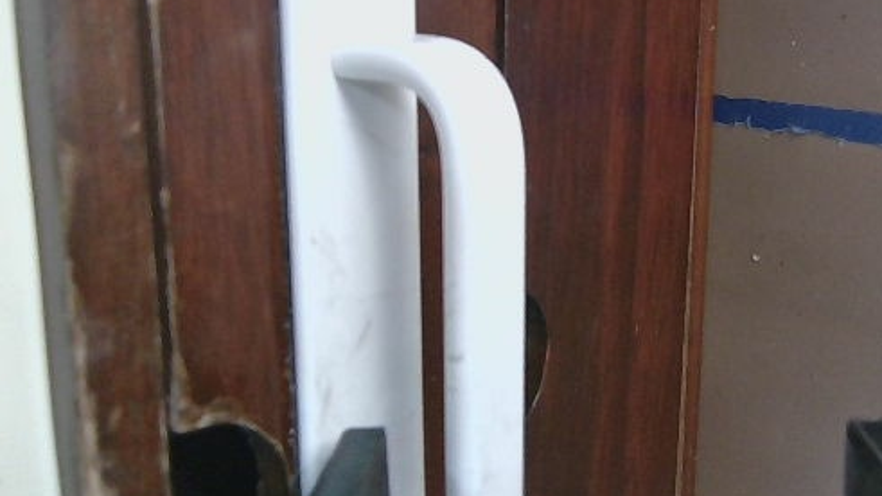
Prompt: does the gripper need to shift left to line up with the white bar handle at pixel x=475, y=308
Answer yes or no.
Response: yes

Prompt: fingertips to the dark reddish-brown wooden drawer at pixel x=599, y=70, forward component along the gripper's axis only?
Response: 6.3 cm or so.

